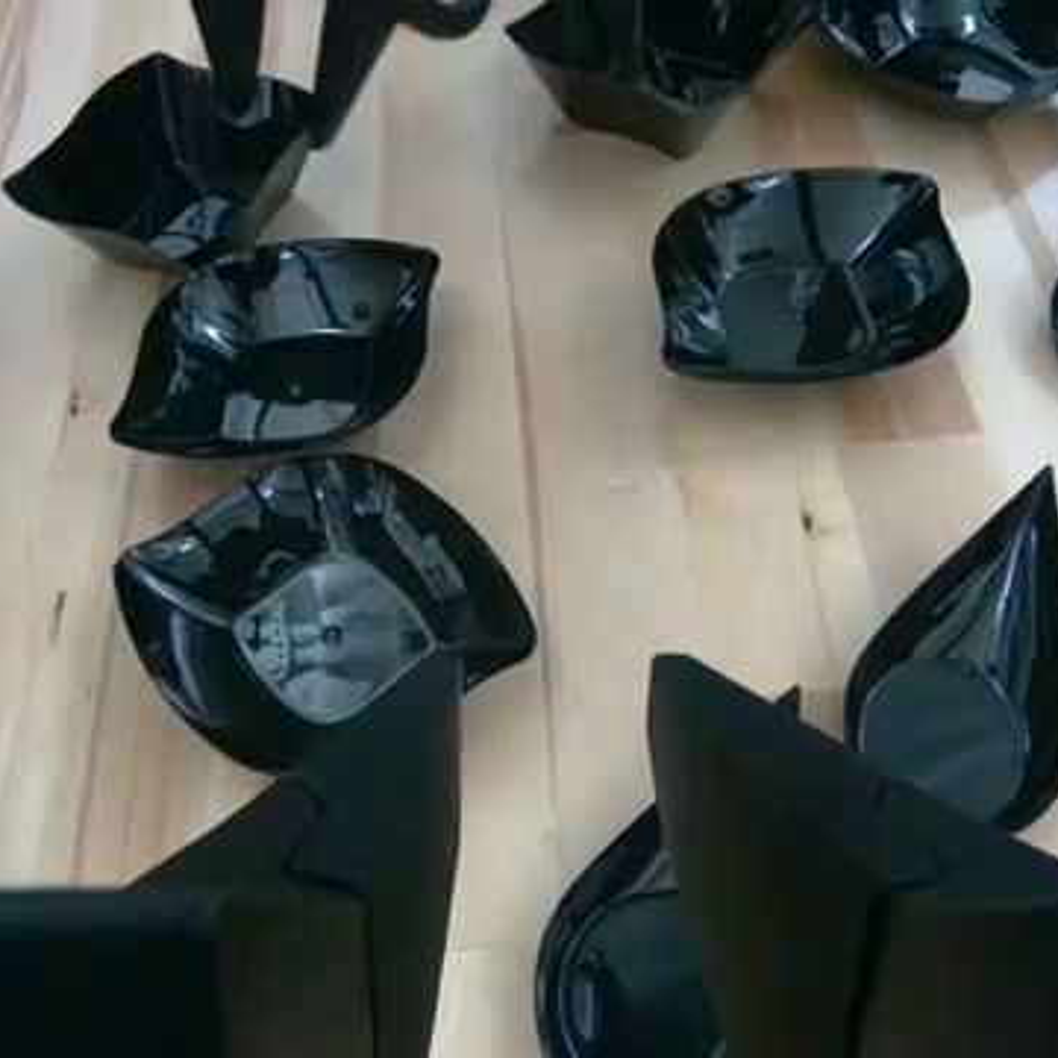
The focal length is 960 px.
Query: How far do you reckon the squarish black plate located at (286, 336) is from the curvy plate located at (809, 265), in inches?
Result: It comes to 6.4 in.
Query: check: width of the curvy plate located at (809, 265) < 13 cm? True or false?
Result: True
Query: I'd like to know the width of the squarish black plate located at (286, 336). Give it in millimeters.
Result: Somewhere near 86 mm.
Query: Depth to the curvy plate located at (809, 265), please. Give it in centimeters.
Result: I'd estimate 29.1 cm.
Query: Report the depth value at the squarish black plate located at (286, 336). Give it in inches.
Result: It's roughly 11.5 in from the lens.
